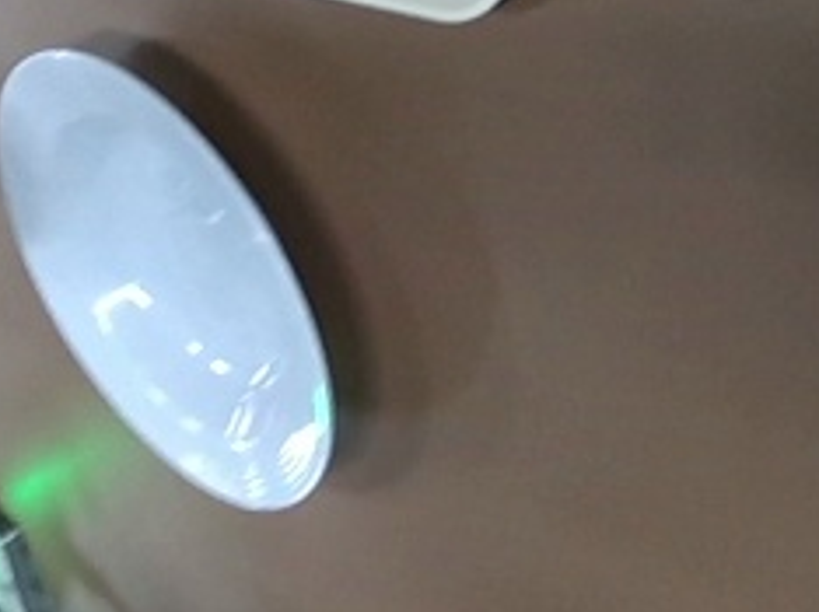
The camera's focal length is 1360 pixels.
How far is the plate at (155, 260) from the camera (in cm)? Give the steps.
Actual size ≈ 21.5 cm
Edge pixels: (22, 66), (307, 494)
Apparent size = √((307 − 22)² + (494 − 66)²) = 514 px
Depth = focal length × actual size / apparent size = 1360 × 21.5 / 514 = 56.9 cm
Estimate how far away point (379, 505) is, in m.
0.601
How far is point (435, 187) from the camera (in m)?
0.466
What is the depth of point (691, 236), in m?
0.391
